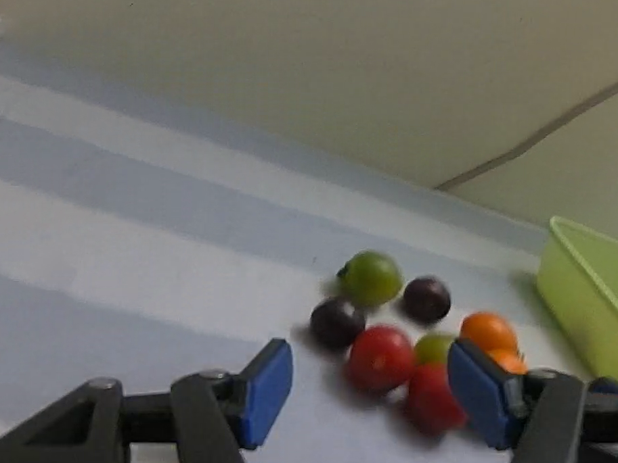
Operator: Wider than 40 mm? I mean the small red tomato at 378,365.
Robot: No.
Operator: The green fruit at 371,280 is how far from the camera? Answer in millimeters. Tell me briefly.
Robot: 253 mm.
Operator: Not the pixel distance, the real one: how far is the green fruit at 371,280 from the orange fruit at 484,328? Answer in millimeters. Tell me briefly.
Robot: ~67 mm
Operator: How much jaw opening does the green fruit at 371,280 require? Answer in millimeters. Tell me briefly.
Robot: 30 mm or so.
